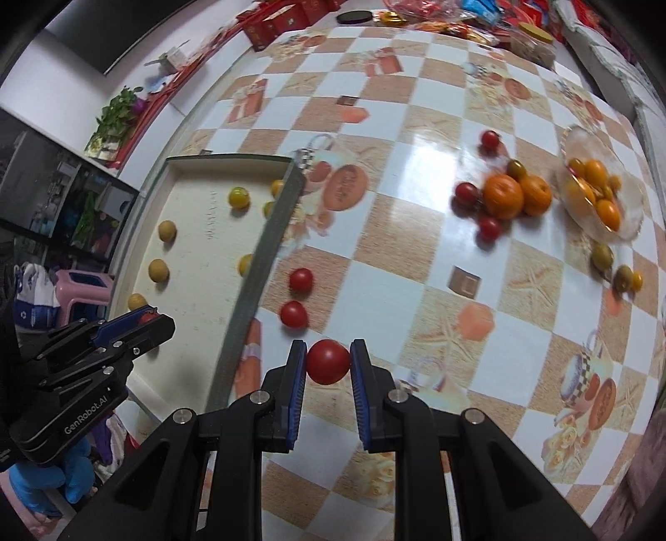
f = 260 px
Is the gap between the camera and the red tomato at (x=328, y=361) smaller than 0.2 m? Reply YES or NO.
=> YES
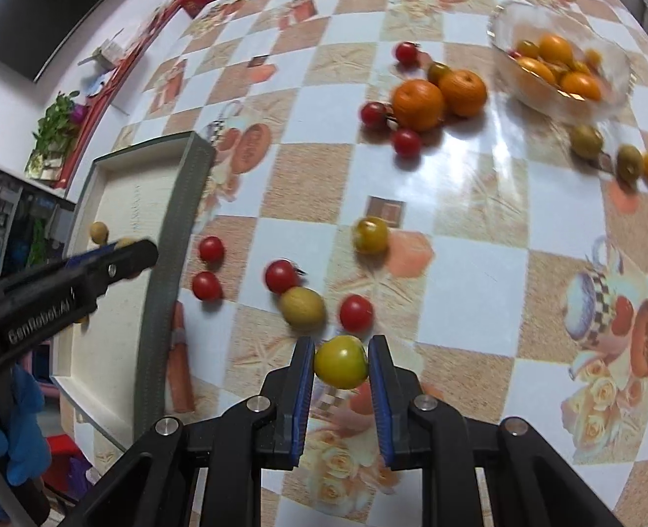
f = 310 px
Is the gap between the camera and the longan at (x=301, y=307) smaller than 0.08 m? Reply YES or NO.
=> NO
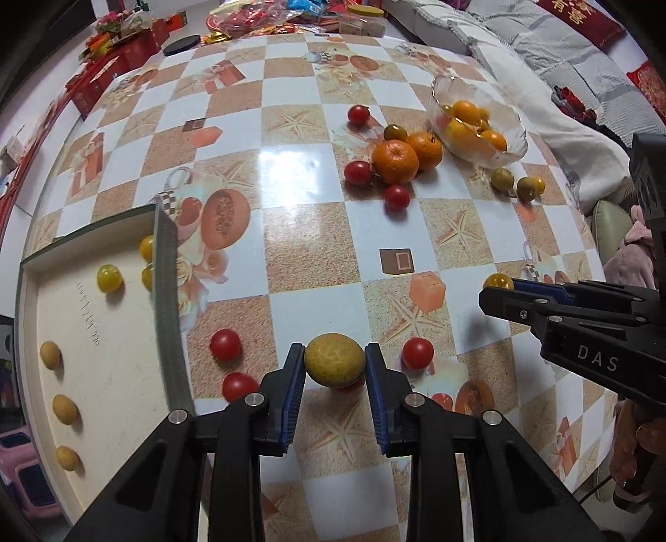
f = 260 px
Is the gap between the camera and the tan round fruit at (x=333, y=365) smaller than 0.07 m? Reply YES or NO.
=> NO
